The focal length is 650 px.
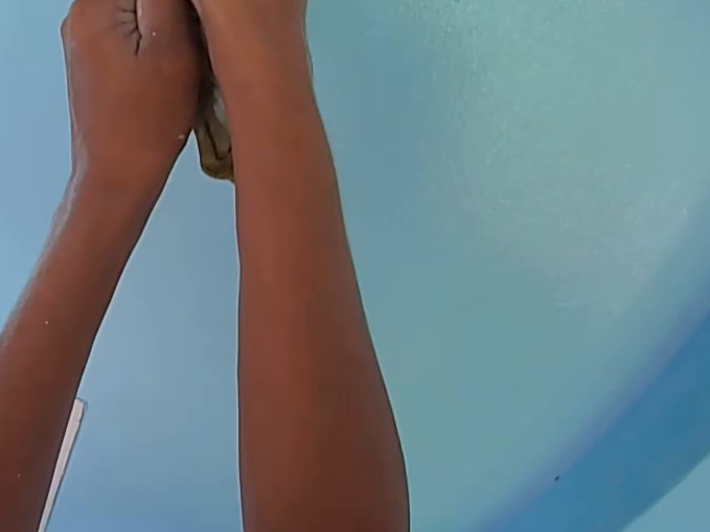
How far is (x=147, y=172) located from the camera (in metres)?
0.264

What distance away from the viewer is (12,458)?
0.239 metres

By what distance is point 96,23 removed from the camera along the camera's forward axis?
242 mm

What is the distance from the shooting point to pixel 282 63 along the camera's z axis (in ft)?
0.776

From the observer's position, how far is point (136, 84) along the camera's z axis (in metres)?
0.248

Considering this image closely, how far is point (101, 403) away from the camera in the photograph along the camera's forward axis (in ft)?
2.194

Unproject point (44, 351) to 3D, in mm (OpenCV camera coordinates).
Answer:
(-128, 38, 246)

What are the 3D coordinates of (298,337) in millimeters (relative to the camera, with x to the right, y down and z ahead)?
(-22, 28, 258)

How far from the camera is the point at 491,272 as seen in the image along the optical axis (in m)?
0.519

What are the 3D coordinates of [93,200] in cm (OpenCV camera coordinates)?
(-11.0, -2.8, 25.5)

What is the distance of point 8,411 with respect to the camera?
0.238 meters

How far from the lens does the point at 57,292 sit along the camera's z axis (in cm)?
24.7
